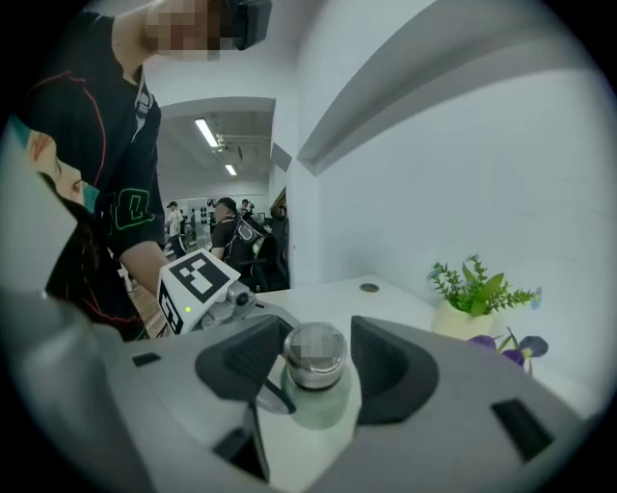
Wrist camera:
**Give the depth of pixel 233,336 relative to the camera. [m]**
0.064 meters.

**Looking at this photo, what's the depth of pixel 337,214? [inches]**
32.5 inches.

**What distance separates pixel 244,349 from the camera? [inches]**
2.6 inches.

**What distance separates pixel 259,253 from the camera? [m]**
1.248 meters.

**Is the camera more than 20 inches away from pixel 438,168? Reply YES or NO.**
NO.

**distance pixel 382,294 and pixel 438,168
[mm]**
395 millimeters.

